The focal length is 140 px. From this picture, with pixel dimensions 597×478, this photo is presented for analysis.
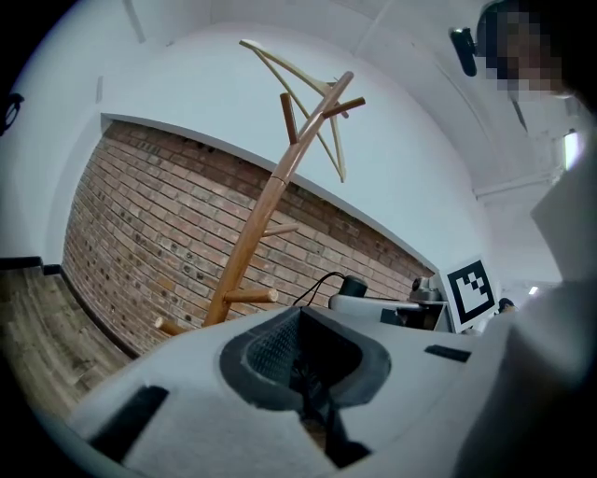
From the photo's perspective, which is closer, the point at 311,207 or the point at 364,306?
the point at 364,306

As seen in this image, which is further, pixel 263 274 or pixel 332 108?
pixel 263 274

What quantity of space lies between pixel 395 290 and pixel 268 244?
0.88 metres

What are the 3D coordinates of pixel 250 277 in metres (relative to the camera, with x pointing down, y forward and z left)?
(0.187, 0.623, 0.225)

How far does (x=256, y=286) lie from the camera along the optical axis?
62.8cm

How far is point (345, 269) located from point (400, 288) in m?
0.51

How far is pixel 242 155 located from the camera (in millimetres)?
556

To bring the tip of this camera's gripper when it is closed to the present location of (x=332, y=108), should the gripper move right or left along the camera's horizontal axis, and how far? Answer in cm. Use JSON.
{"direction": "right", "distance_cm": 6.3}

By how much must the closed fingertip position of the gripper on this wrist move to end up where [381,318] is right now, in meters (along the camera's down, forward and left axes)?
(0.032, 0.013, -0.079)

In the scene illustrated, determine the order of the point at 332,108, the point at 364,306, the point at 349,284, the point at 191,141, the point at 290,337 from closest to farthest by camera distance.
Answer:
1. the point at 290,337
2. the point at 364,306
3. the point at 349,284
4. the point at 332,108
5. the point at 191,141

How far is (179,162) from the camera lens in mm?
560

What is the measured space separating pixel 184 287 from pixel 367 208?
94.9 cm

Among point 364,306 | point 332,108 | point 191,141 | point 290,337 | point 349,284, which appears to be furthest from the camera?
point 191,141

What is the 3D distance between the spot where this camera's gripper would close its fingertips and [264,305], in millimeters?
619

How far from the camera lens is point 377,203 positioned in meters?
0.61

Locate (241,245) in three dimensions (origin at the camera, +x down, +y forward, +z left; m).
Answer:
(0.011, 0.200, 0.086)

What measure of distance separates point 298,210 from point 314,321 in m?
0.63

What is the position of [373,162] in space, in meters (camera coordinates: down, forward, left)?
(-0.378, 0.612, -0.377)

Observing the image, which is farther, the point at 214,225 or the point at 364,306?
the point at 214,225

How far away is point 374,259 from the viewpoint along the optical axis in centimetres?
78.0

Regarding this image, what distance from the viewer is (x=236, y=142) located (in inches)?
19.36

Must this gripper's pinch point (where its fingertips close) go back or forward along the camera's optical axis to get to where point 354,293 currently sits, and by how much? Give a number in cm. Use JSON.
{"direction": "forward", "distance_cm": 6.3}

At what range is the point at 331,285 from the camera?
71.1 centimetres

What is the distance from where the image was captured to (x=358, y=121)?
604mm

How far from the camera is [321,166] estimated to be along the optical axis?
1.836 ft

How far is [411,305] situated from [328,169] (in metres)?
0.58

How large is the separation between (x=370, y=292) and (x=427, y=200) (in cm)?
70.4
